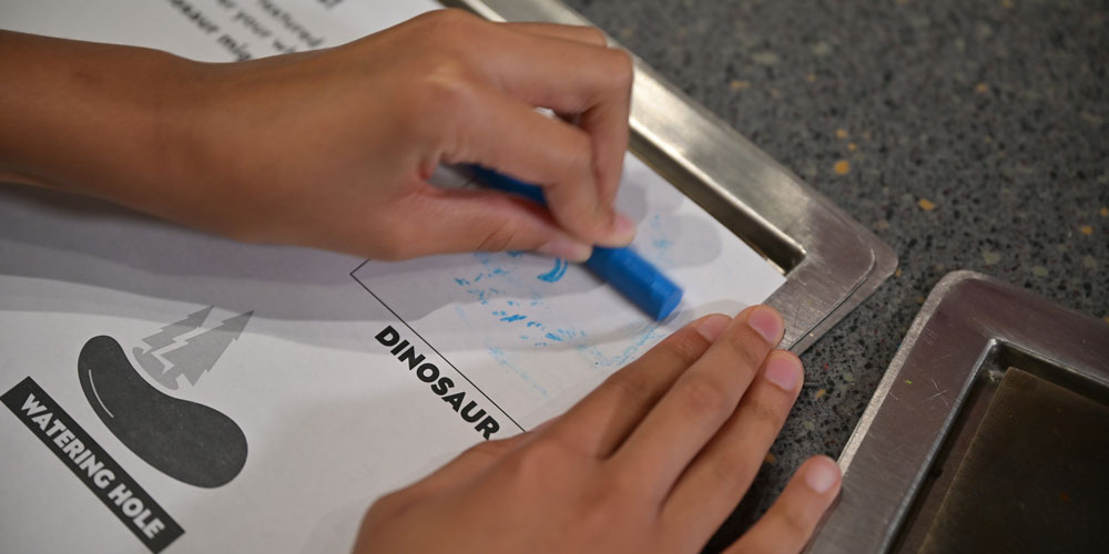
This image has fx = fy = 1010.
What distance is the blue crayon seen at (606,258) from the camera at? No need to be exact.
287 mm or so.

